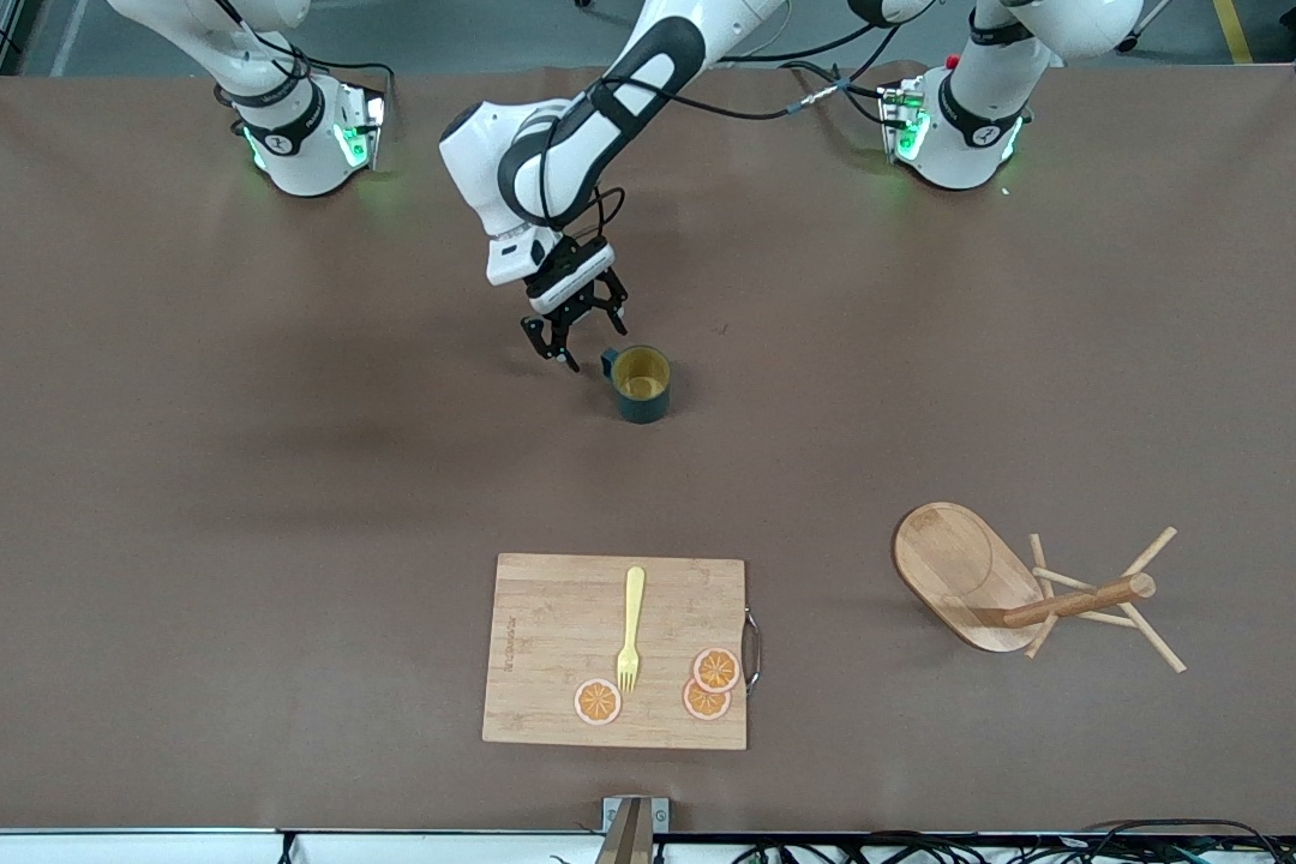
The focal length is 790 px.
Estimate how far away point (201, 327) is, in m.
1.210
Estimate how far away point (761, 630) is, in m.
1.034
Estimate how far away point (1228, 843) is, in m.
0.946
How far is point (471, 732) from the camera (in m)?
1.000
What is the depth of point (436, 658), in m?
1.035
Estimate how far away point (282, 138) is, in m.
1.180
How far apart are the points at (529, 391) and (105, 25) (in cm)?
236.3
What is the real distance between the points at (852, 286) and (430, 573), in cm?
75.7
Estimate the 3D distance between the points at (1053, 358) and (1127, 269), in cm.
20.8
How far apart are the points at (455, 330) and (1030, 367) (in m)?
0.859
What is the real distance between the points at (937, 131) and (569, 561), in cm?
85.3
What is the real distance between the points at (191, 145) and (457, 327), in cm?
59.3
